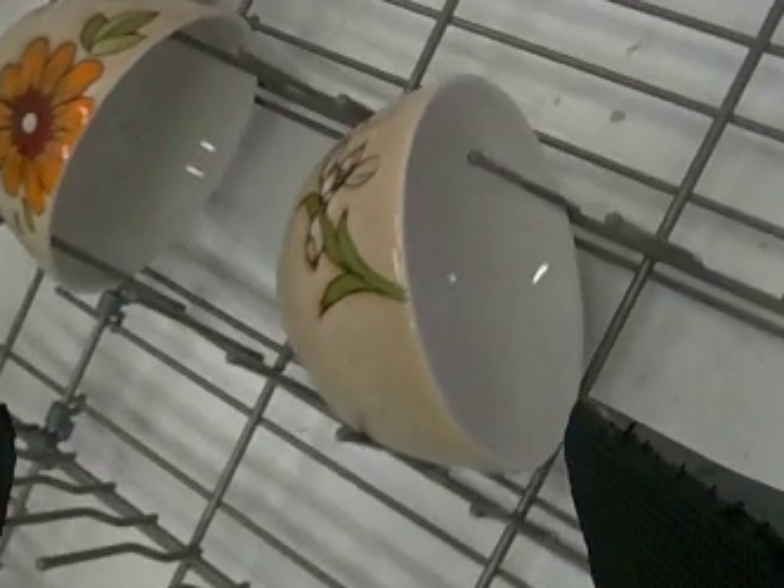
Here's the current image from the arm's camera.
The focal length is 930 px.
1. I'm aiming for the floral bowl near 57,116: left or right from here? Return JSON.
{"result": "left"}
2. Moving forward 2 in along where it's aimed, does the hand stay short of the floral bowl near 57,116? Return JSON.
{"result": true}
